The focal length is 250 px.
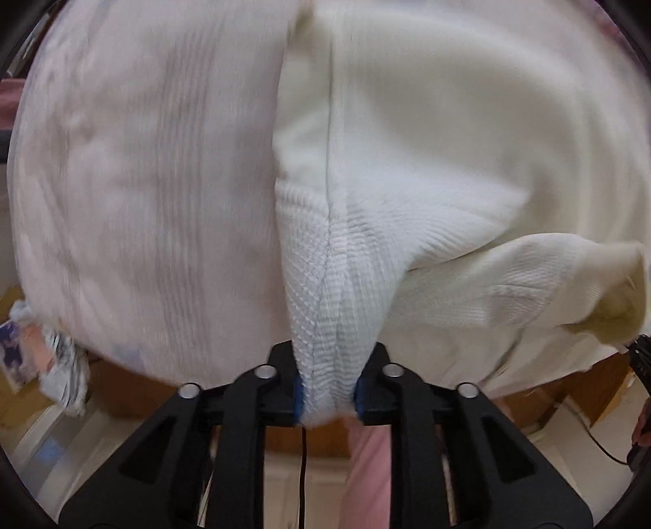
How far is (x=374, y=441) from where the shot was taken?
194mm

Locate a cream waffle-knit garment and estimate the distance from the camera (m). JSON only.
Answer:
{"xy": [427, 143], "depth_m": 0.150}

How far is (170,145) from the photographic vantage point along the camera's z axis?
6.61 inches

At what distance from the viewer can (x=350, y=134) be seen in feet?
0.49

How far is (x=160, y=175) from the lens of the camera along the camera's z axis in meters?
0.17

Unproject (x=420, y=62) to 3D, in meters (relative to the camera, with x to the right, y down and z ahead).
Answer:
(0.068, -0.151, 0.129)

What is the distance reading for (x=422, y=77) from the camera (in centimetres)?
13.3

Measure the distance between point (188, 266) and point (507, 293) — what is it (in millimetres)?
268

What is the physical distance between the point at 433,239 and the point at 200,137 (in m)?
0.19

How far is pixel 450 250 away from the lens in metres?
0.15

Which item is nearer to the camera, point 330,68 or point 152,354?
point 330,68

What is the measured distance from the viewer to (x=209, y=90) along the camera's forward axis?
0.15 meters

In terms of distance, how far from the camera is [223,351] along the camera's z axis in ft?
0.73

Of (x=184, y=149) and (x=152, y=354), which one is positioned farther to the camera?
(x=152, y=354)

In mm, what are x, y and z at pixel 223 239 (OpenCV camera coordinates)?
(-82, -24, 190)

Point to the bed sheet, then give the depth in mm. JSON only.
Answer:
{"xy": [143, 183], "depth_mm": 178}

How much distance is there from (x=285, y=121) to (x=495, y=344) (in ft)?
0.83

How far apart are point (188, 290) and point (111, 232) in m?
0.12

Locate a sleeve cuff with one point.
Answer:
(610, 301)
